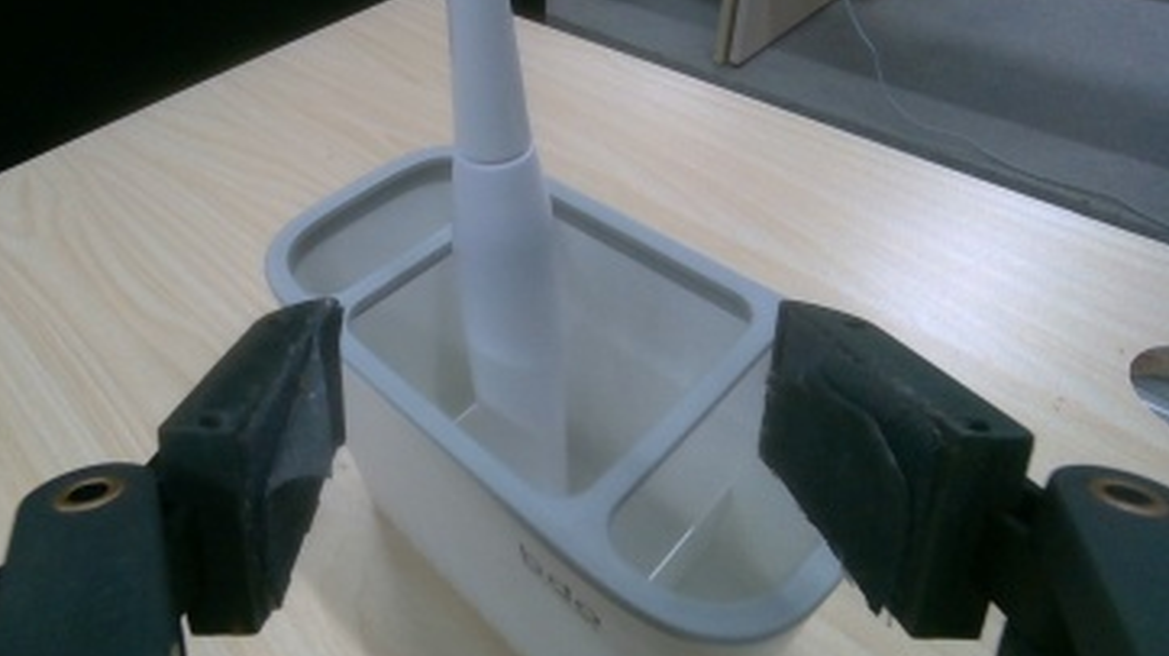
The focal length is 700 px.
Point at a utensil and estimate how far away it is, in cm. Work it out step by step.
Pixel: (502, 214)
Edges: (453, 200), (546, 194)
Apparent size = √((546 − 453)² + (200 − 194)²) = 93 px
True size ≈ 1.9 cm
Distance from the camera = focal length × true size ÷ apparent size = 700 × 1.9 ÷ 93 = 14.3 cm
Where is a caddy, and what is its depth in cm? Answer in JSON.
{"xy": [566, 554], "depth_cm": 11.9}
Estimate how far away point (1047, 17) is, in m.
1.814
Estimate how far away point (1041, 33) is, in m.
1.757
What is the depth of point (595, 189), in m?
0.368
